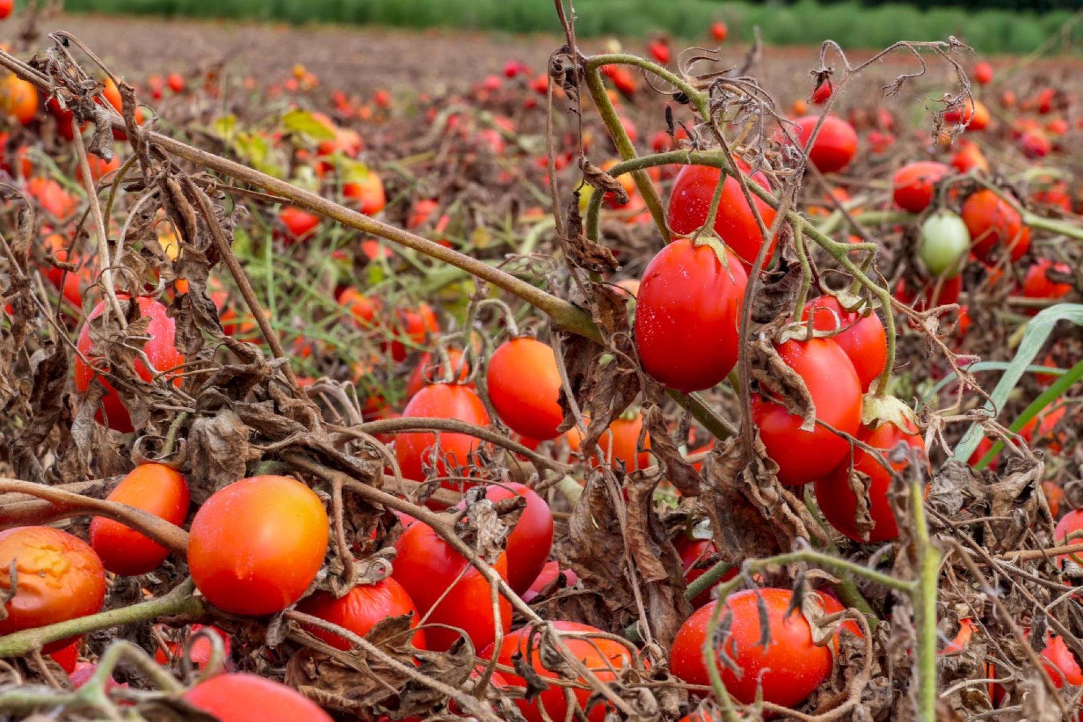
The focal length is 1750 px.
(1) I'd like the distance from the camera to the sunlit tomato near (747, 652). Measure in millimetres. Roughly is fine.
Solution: 732 millimetres
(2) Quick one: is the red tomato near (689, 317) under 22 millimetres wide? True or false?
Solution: False
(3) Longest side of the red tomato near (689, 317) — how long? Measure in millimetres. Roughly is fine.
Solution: 65 millimetres
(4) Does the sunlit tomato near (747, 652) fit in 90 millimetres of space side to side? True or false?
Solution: True
